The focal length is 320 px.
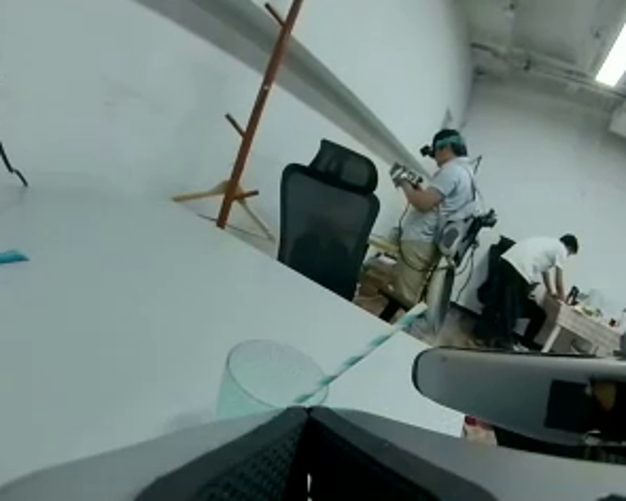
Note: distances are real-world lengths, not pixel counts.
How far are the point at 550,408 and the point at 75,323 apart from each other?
41.1cm

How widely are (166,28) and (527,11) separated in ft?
10.435

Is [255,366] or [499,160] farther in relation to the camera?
[499,160]

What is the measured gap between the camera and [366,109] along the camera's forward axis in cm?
183.6

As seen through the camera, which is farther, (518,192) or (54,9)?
(518,192)

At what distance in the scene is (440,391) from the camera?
0.448 ft

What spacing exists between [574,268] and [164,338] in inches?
165.44

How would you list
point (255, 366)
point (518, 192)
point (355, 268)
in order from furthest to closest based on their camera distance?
point (518, 192) → point (355, 268) → point (255, 366)

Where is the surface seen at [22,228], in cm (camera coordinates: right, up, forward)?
(-49.4, 4.0, 43.4)

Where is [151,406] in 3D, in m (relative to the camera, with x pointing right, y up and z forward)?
(-0.142, -0.139, 0.250)

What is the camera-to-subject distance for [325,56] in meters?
1.319

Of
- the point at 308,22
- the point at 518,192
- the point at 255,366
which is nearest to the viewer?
the point at 255,366

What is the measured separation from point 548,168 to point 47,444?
4402 mm

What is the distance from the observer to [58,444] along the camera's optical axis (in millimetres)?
174

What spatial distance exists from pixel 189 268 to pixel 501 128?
13.773 feet

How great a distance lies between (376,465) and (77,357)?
12.47 inches

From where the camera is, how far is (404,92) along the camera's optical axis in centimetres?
213.6

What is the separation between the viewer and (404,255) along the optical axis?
6.167ft

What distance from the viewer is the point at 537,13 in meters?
2.213

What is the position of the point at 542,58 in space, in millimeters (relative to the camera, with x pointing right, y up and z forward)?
(2363, 1977, 2641)

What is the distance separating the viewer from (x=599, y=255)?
116.76 inches

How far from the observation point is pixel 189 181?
1.192 m

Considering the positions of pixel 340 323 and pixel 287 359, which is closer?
pixel 287 359
